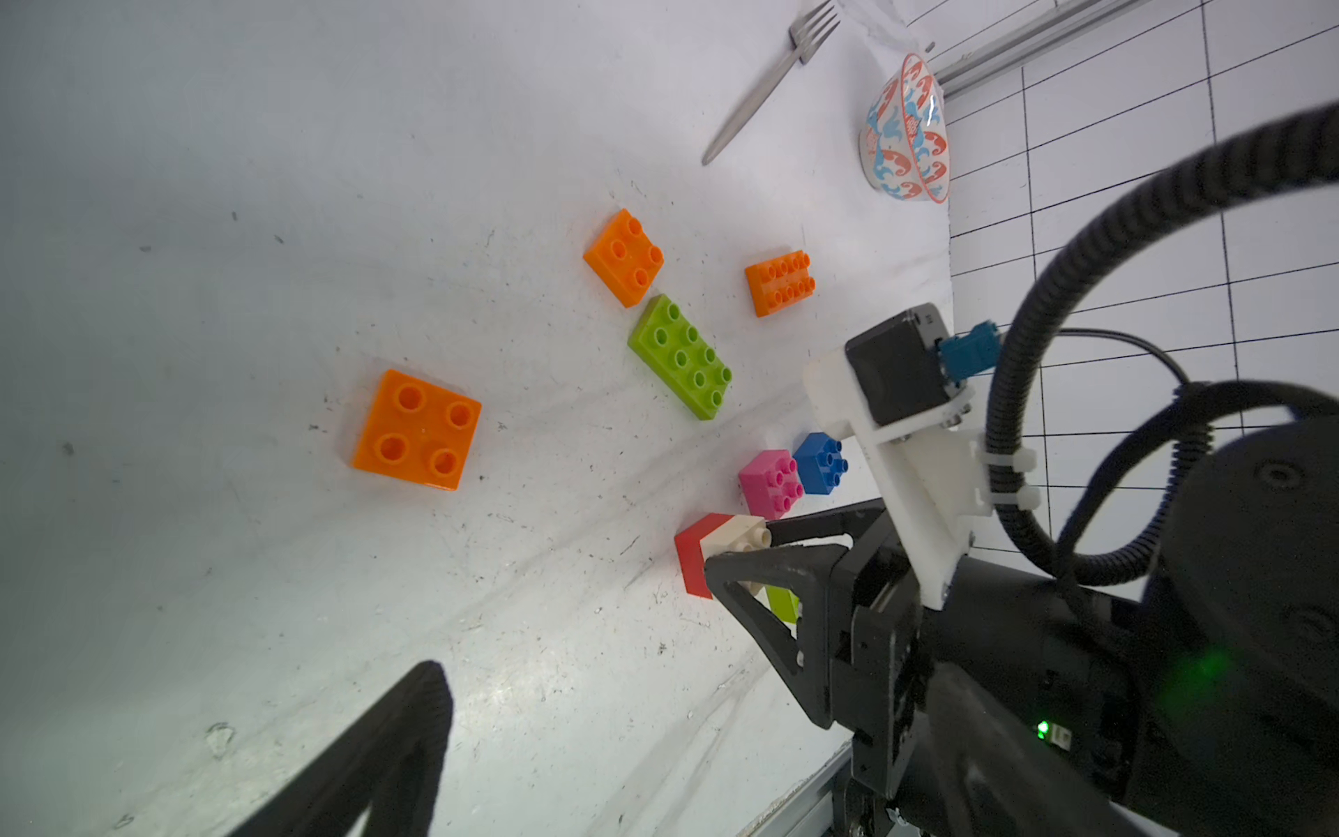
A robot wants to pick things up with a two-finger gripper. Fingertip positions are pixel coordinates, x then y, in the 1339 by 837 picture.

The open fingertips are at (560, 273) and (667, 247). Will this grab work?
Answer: Yes

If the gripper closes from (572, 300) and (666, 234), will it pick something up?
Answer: Yes

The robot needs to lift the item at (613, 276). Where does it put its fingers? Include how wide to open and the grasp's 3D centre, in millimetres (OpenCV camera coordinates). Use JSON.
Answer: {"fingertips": [[576, 308], [660, 218]], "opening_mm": 75, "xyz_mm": [-34, -74, 228]}

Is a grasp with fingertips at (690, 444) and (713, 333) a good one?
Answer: Yes

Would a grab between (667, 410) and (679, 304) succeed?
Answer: Yes

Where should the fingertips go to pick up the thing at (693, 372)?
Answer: [[660, 403], [697, 322]]

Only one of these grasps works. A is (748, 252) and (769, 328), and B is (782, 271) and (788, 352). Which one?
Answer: A

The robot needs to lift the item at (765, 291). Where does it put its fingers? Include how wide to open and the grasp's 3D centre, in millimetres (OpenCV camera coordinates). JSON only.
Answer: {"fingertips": [[769, 242], [787, 322]], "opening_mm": 53, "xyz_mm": [60, -90, 328]}

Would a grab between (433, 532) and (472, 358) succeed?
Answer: Yes

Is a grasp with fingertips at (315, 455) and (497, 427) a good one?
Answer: Yes

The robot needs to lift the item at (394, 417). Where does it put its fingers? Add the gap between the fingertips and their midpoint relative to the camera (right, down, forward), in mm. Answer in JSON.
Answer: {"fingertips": [[323, 405], [493, 455]], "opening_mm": 54, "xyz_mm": [-94, 4, 160]}

